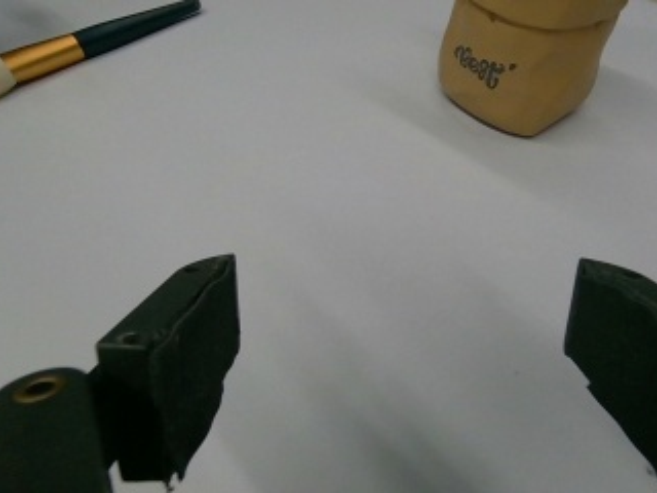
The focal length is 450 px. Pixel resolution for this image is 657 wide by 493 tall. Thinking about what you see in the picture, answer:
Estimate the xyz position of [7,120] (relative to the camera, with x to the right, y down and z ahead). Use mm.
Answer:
(-203, -80, 296)

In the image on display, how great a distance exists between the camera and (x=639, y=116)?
23.4 cm

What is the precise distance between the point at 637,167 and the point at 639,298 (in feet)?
0.575

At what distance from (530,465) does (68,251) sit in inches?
8.38

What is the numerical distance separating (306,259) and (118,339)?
13.2cm

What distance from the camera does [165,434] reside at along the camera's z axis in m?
0.068

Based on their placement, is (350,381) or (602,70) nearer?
(350,381)

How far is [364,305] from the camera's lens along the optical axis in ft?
0.588

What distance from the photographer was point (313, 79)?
287mm

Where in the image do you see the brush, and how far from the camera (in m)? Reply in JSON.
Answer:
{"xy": [56, 52], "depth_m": 0.319}

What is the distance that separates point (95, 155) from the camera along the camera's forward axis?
0.262 metres

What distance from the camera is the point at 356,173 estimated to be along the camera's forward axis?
8.95 inches

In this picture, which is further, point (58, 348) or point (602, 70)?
point (602, 70)

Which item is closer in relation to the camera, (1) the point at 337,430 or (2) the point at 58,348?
(1) the point at 337,430

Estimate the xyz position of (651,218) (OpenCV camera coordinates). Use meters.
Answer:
(0.145, -0.012, 0.190)

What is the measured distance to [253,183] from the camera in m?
0.231

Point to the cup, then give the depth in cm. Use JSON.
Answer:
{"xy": [524, 62], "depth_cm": 20.2}

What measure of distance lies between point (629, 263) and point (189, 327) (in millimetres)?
179

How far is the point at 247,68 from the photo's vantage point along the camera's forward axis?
30.2 centimetres
